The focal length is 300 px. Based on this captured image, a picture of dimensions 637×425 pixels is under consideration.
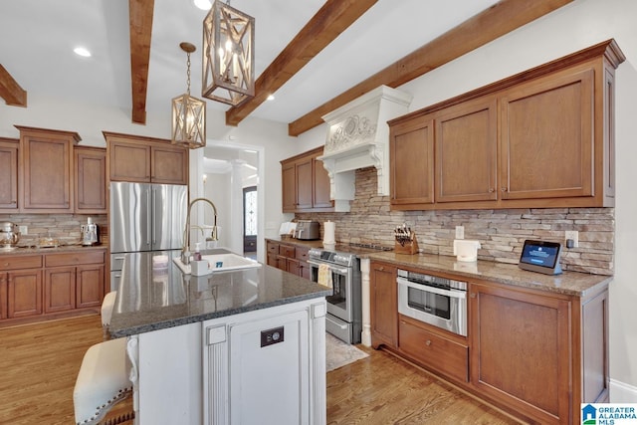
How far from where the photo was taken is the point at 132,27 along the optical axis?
2309mm

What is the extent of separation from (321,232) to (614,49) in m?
3.83

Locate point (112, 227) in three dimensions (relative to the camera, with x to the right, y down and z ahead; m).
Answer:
(-2.66, 0.19, 3.88)

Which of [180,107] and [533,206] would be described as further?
[180,107]

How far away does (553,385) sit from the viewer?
1.76 metres

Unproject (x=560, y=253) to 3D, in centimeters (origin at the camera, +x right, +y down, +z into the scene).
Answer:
(170, 29, 211)

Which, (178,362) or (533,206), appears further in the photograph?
(533,206)

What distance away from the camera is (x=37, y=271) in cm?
370

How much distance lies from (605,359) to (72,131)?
5.94m

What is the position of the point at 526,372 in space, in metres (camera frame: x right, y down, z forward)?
(1.30, 1.00, 1.88)

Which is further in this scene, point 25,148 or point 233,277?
point 25,148

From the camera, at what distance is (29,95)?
394cm

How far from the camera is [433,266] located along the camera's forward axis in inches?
94.5

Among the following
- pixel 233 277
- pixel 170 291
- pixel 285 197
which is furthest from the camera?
pixel 285 197

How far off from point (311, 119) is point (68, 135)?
131 inches

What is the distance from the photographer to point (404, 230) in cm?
318

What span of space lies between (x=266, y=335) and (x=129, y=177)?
3.63 metres

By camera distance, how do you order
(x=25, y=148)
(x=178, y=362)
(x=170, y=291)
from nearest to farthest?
(x=178, y=362) < (x=170, y=291) < (x=25, y=148)

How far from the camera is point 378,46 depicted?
9.54 ft

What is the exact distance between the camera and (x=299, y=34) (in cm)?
271

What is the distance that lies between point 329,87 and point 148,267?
2.95 m

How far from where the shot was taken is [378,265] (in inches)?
116

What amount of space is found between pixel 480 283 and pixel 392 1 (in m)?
2.18
